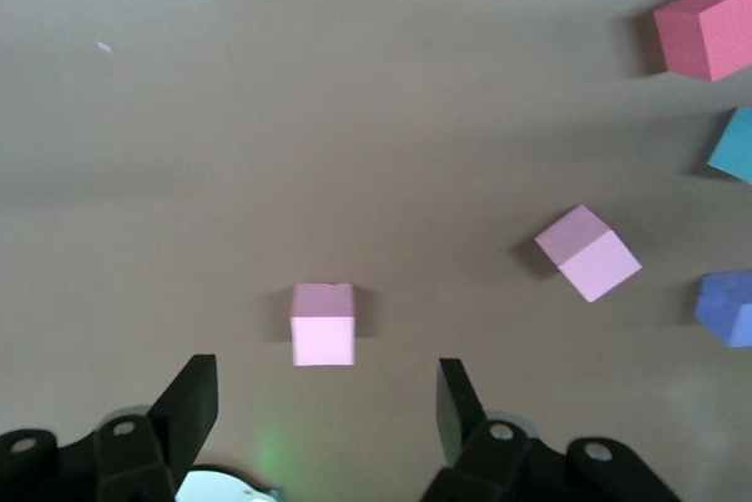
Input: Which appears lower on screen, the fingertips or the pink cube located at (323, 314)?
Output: The fingertips
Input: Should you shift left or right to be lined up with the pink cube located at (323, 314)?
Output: Left
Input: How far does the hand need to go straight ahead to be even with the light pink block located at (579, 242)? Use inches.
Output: 12.0 inches
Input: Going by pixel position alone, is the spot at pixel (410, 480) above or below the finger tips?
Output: Below
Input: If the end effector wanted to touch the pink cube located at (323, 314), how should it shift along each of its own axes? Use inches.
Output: Left 0.9 inches, down 2.8 inches, forward 12.4 inches
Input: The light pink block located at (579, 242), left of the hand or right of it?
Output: Right
